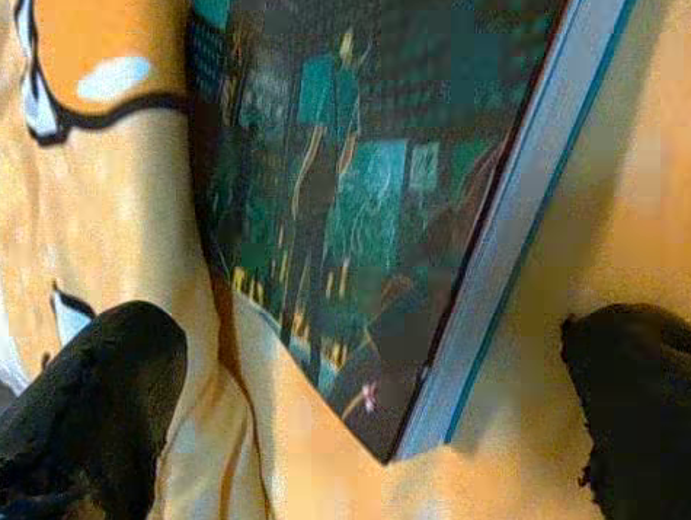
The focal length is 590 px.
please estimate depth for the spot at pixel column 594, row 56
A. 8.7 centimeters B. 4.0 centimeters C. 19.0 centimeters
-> A
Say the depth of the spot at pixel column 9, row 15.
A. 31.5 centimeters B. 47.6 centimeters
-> A
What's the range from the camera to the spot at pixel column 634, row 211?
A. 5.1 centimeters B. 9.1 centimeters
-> B
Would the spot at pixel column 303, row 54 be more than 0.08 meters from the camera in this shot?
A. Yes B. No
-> A
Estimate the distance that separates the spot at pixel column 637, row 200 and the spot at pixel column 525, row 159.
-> 1.8 centimeters
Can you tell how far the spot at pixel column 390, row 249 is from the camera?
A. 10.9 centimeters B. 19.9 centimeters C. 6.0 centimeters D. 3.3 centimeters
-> A
